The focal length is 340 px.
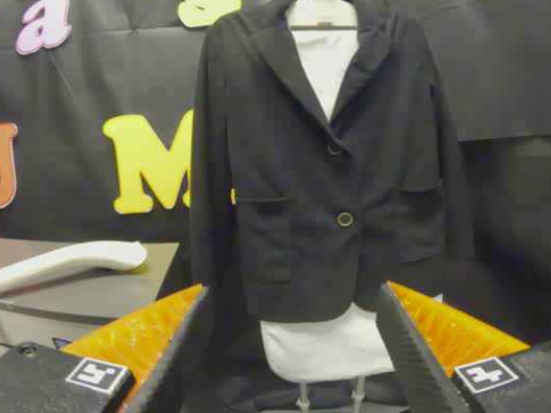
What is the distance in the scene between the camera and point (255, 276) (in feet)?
1.822

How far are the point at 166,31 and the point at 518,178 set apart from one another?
1027 mm

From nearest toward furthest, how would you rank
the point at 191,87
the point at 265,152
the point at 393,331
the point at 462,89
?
the point at 393,331 < the point at 265,152 < the point at 462,89 < the point at 191,87

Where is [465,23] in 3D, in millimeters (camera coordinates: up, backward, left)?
(512, -624, -479)

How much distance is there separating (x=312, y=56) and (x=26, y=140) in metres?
0.875

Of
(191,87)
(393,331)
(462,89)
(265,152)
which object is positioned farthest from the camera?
(191,87)

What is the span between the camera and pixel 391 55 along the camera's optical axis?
0.534 meters

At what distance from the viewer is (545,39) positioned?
420 millimetres

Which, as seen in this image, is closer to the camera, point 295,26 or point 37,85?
point 295,26

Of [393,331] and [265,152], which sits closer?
[393,331]

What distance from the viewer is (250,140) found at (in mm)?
530

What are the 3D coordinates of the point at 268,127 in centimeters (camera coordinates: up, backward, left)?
(14.4, -52.3, 1.2)

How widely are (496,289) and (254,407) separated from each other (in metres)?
0.775

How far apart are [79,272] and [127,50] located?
722mm

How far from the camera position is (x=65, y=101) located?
0.801 metres

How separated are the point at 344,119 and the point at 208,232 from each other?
1.055 feet

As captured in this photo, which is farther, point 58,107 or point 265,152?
point 58,107

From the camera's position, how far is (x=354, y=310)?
1.829 ft

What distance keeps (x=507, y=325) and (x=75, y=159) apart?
1.295 meters

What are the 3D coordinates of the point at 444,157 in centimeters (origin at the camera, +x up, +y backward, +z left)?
(9.6, -56.1, -31.2)

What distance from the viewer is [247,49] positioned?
0.524 m

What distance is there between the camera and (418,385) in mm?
88

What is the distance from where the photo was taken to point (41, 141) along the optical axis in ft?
2.660
